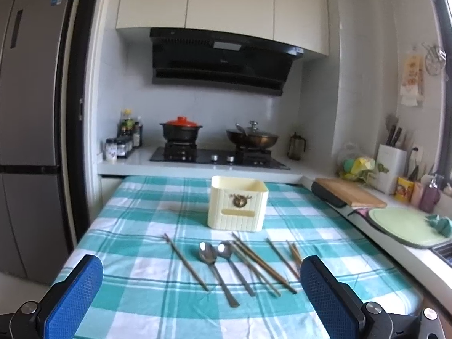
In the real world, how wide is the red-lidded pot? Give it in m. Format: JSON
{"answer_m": 0.20}
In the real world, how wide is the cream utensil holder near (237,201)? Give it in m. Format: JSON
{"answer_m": 0.16}
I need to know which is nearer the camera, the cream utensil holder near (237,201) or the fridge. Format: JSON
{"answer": "cream utensil holder"}
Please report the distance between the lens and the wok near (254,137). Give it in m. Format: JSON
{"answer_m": 1.26}
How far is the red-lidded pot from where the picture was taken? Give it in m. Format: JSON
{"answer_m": 1.28}
